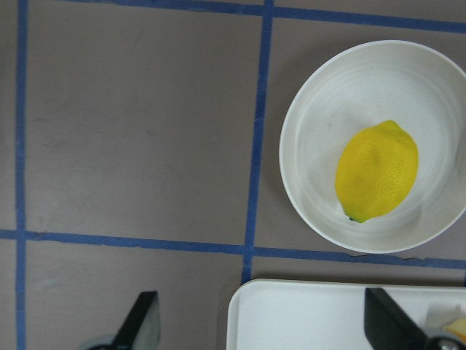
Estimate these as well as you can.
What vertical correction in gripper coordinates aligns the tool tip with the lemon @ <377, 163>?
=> Up 2.2 inches
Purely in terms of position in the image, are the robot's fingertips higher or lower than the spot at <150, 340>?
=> Higher
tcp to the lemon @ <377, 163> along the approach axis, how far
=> Around 5.1 inches
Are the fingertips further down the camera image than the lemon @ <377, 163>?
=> Yes
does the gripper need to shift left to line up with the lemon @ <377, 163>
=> No
